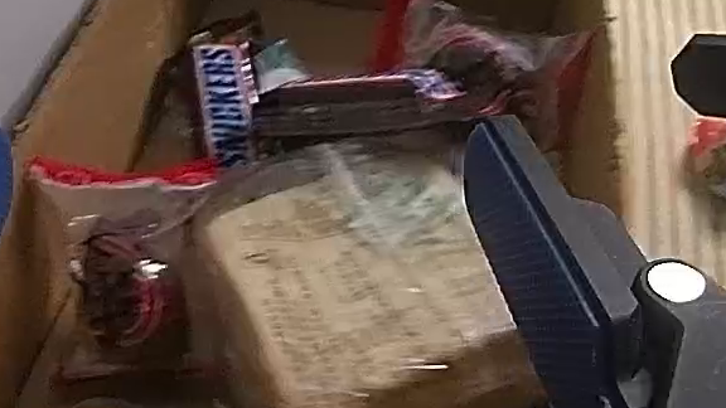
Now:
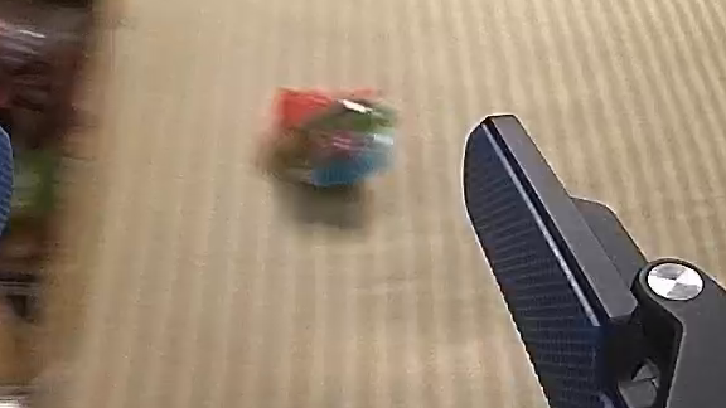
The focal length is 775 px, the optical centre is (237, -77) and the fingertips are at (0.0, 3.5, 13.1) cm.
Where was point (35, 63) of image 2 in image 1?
[523, 79]
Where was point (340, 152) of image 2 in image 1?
out of view
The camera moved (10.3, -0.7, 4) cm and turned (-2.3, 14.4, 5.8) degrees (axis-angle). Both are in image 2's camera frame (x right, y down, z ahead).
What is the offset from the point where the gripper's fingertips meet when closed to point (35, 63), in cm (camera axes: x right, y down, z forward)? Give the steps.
Same point in image 1: (523, 79)
Lens distortion: too large to triangulate
Depth ~ 23.4 cm
Right of the camera ~ -6.3 cm
Down from the camera ~ 4.4 cm
From the fingertips = (right, down, depth) - fingertips = (-6.3, 4.4, 23.4) - (0.0, 3.5, 13.1) = (-6.3, 0.9, 10.3) cm
If I closed now, would that point be between the fingertips? no
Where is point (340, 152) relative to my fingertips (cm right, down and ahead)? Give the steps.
Same point in image 1: out of view, so can't triangulate
Depth ~ 23.9 cm
Right of the camera ~ 3.3 cm
Down from the camera ~ 7.4 cm
From the fingertips = (right, down, depth) - fingertips = (3.3, 7.4, 23.9) - (0.0, 3.5, 13.1) = (3.3, 3.9, 10.8) cm
If I closed now, would that point be between the fingertips? no
